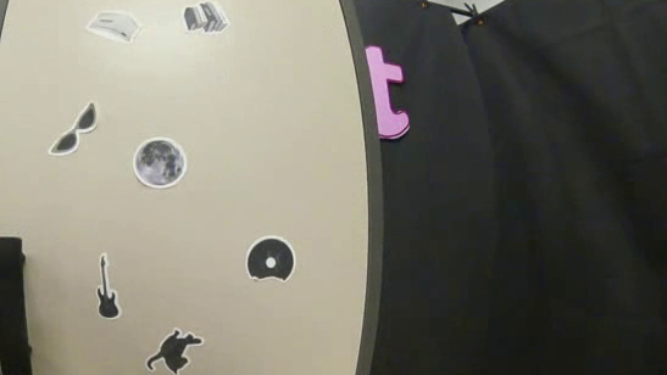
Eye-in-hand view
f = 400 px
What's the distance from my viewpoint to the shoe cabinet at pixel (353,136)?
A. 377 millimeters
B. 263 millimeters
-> A
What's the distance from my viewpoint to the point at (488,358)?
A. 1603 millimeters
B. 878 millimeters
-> B
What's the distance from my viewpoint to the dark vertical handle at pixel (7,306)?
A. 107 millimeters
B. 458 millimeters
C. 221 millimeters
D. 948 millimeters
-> C
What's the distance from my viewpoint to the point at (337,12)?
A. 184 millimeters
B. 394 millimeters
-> B
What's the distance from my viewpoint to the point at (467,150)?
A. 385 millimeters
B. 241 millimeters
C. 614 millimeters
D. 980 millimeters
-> D
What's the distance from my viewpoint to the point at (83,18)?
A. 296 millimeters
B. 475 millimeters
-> A
